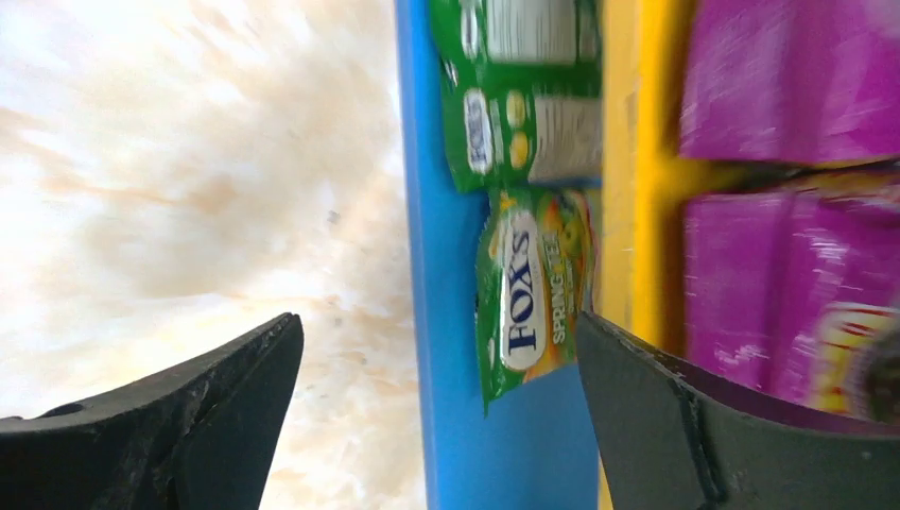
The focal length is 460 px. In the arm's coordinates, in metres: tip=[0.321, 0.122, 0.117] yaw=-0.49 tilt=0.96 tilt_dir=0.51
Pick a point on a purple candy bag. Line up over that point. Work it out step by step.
Purple candy bag: pixel (792, 84)
Going straight down, the gripper lands at: (308, 278)
Error right in the image ≈ 0.061 m
Error up in the image ≈ 0.070 m
Image right, in the arm's axes = (cos(yaw), sin(yaw)) = (cos(-0.49), sin(-0.49)) = (0.882, -0.471)
Image up, in the arm's axes = (-sin(yaw), cos(yaw)) = (0.471, 0.882)
Move = error right × image right + error up × image up = 0.061 × (0.882, -0.471) + 0.070 × (0.471, 0.882) = (0.087, 0.033) m
Target = tip + move = (0.321, 0.122) + (0.087, 0.033) = (0.408, 0.155) m
Distance to move = √(0.087² + 0.033²) = 0.093 m
Lined up before moving (within 0.02 m)? 0.093 ≥ 0.02, so no
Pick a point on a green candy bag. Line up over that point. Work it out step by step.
Green candy bag: pixel (538, 247)
Going straight down, the gripper lands at: (308, 278)
Error right in the image ≈ 0.134 m
Error up in the image ≈ 0.012 m
Image right, in the arm's axes = (cos(yaw), sin(yaw)) = (cos(-0.49), sin(-0.49)) = (0.882, -0.471)
Image up, in the arm's axes = (-sin(yaw), cos(yaw)) = (0.471, 0.882)
Move = error right × image right + error up × image up = 0.134 × (0.882, -0.471) + 0.012 × (0.471, 0.882) = (0.124, -0.053) m
Target = tip + move = (0.321, 0.122) + (0.124, -0.053) = (0.445, 0.069) m
Distance to move = √(0.124² + (-0.053)²) = 0.135 m
Lined up before moving (within 0.02 m)? 0.135 ≥ 0.02, so no
